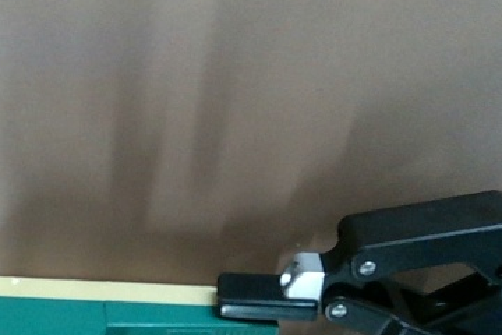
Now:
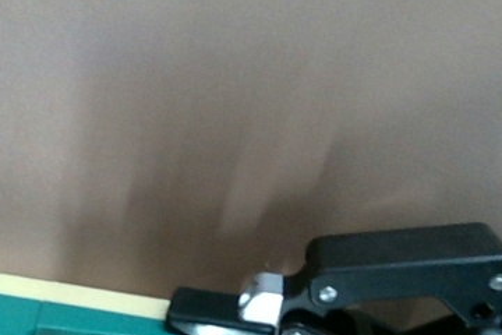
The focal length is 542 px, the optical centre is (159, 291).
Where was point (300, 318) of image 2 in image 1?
[341, 292]
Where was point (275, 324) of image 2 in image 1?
[318, 299]
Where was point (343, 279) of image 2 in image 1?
[381, 254]
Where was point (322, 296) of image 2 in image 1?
[362, 270]
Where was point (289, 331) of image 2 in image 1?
[333, 304]
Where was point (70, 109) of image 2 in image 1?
[115, 121]
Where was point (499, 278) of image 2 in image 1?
out of view
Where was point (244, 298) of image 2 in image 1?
[286, 277]
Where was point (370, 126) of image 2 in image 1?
[386, 110]
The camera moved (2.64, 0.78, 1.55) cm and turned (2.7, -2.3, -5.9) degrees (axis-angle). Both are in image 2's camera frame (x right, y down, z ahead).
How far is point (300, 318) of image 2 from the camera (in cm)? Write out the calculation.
In image 1: (341, 292)
Lens distortion: small
With the camera's turn undone = (341, 292) rotated by (-2.7, 2.3, 5.9) degrees = (364, 338)
Parallax in x = 364 − 300 = 64 px
Pixels from centre = 364 − 159 = 205 px
Depth = (focal length × move right − pixels from centre × move ahead) ÷ parallax = (542 × 2.64 − 205 × 1.55) ÷ 64 = (1430.88 − 317.75) ÷ 64 = 1113.13 ÷ 64 = 17.4 cm
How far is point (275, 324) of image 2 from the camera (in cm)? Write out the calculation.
In image 1: (318, 299)
Lens distortion: small
With the camera's turn undone = (318, 299) rotated by (-2.7, 2.3, 5.9) degrees = (339, 343)
Parallax in x = 339 − 275 = 64 px
Pixels from centre = 339 − 159 = 180 px
Depth = (focal length × move right − pixels from centre × move ahead) ÷ parallax = (542 × 2.64 − 180 × 1.55) ÷ 64 = (1430.88 − 279) ÷ 64 = 1151.88 ÷ 64 = 18.0 cm
